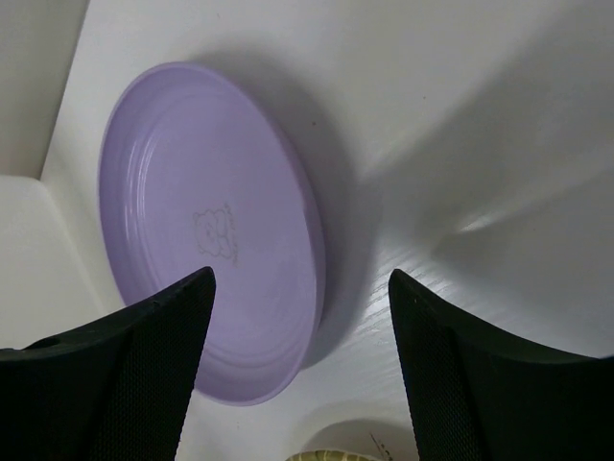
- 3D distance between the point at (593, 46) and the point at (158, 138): 9 in
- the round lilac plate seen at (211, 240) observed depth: 10 in
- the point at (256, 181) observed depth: 8 in
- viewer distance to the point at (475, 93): 5 in
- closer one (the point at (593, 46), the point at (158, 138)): the point at (593, 46)
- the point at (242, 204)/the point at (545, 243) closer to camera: the point at (545, 243)
